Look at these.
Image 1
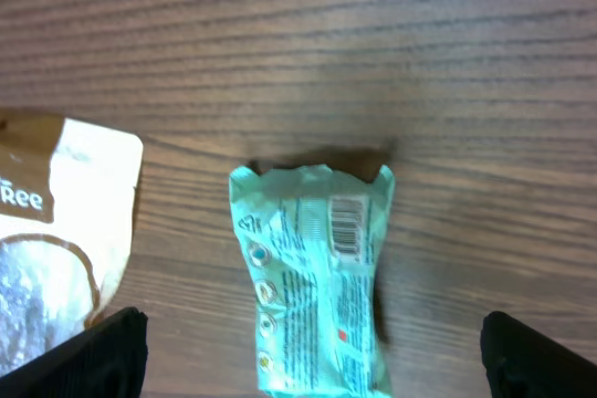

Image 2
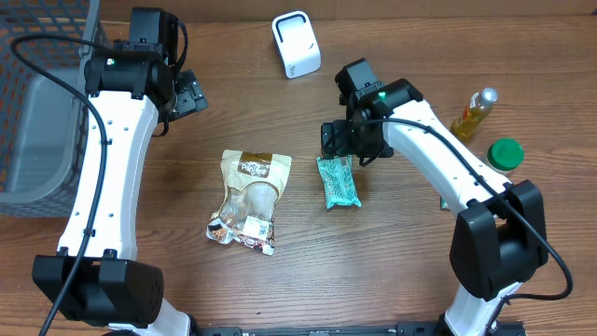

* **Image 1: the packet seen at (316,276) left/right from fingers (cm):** 0.3 to the left
